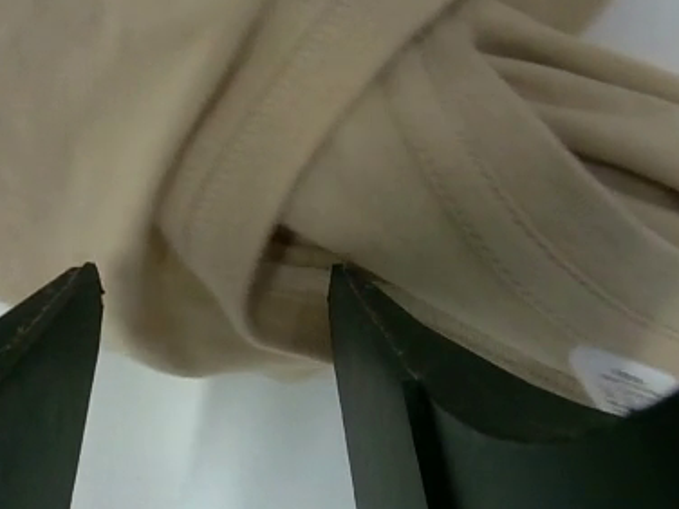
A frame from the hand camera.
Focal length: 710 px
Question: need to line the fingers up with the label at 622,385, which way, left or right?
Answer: right

